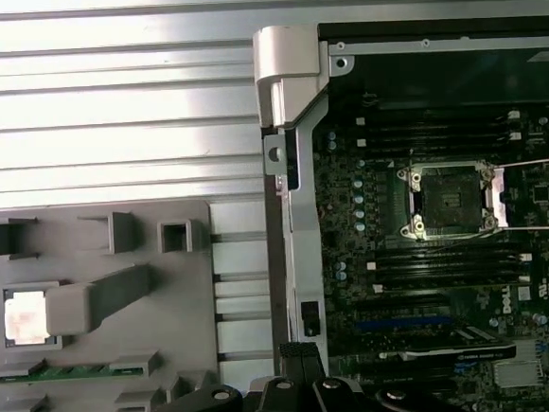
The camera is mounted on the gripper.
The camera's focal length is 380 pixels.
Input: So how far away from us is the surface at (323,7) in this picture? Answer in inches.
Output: approx. 15.5in
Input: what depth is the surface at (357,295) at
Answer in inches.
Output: approx. 14.1in
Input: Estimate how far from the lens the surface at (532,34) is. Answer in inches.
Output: approx. 8.6in
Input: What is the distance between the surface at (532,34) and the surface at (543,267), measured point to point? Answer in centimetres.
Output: approx. 24.5cm
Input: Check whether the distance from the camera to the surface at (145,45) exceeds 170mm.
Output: yes
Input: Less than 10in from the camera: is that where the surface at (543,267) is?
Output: no
